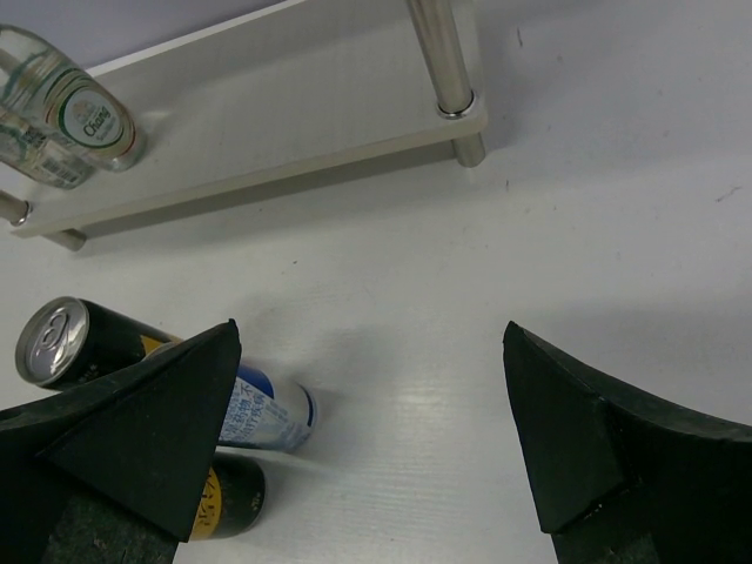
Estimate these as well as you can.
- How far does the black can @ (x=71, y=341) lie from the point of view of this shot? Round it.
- 27 cm, roughly.
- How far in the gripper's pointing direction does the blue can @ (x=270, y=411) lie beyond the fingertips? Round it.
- It's 4 cm.
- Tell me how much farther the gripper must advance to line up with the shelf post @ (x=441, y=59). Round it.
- Estimated 22 cm.
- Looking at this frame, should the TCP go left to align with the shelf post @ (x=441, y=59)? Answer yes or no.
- no
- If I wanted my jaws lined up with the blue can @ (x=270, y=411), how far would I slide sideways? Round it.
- Probably 7 cm left.
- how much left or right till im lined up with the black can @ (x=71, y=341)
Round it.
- Estimate: 18 cm left.
